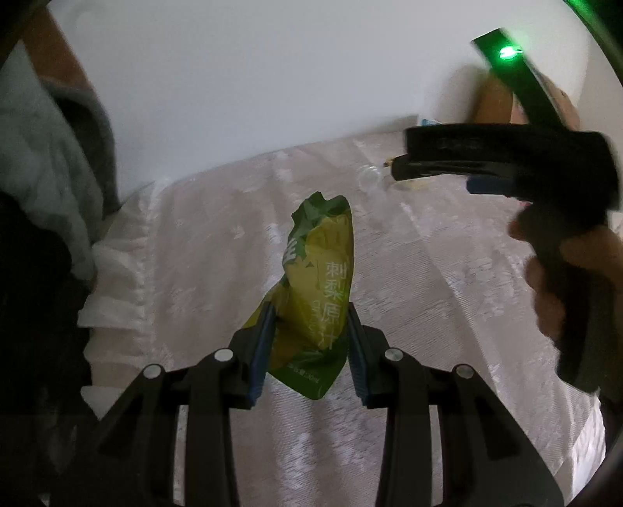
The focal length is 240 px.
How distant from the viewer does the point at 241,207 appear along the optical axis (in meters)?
0.27

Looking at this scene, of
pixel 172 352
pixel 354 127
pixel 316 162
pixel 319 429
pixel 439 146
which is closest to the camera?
pixel 439 146

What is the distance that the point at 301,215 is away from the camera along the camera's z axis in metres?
0.13

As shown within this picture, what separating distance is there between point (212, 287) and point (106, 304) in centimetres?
12.1

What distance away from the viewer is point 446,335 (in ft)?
0.58

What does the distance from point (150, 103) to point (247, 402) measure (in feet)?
1.07

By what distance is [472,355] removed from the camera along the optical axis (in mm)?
162

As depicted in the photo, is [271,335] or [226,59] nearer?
[271,335]

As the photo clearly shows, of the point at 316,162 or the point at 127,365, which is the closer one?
the point at 127,365

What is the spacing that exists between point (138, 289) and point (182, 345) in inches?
3.16

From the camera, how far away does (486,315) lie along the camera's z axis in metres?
0.18

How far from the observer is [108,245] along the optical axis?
0.710 ft

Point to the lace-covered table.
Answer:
(428, 273)

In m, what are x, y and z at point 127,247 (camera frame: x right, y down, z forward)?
(-0.209, -0.009, 0.224)

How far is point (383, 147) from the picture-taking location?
13.61 inches

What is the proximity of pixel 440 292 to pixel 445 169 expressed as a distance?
0.14 meters

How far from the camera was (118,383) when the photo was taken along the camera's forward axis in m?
0.14

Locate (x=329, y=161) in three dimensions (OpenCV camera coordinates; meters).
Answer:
(0.031, -0.129, 0.316)
